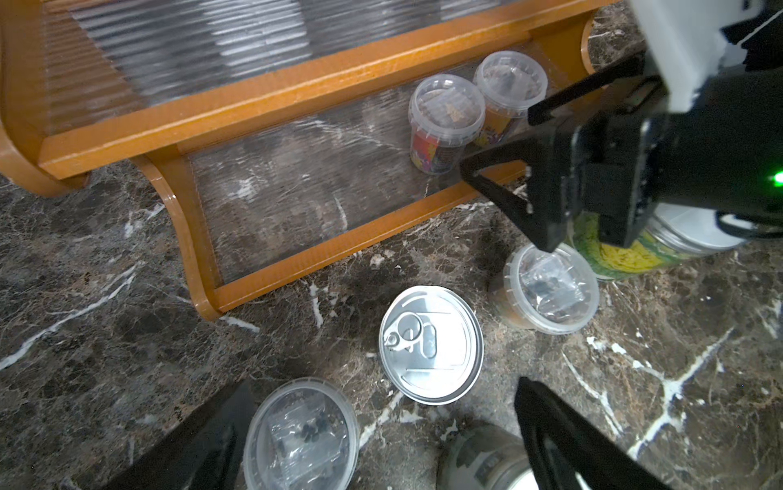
What distance along the pointing axis separates the jaws from the silver tin can at pixel (432, 344), in centimeters?
8.1 cm.
need to line the fingers up with the silver tin can at pixel (432, 344), which way, left or right?
Right.
